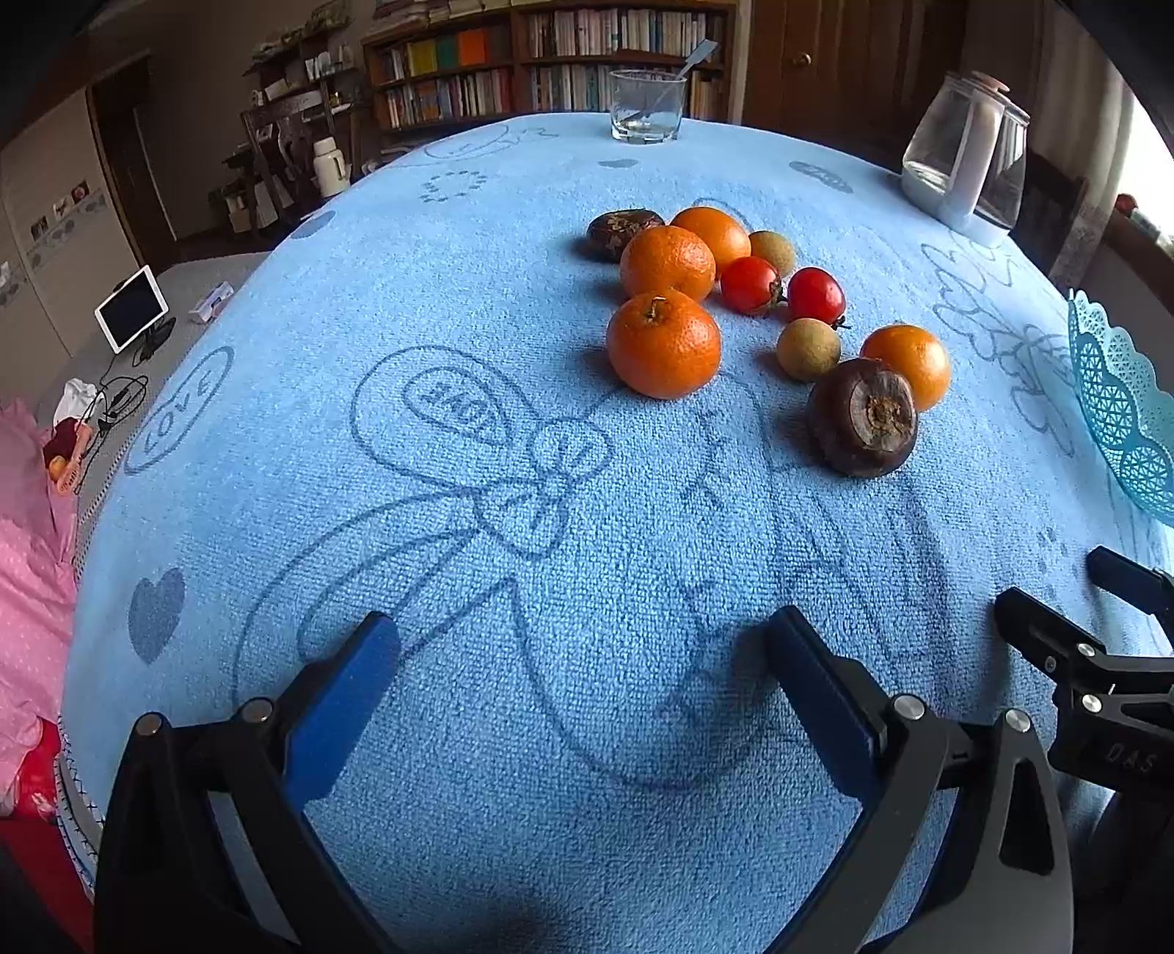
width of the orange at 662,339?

37 millimetres

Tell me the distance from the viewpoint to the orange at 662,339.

133 millimetres

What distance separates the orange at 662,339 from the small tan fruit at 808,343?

61 millimetres

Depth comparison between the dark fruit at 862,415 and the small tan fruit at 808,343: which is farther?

The small tan fruit

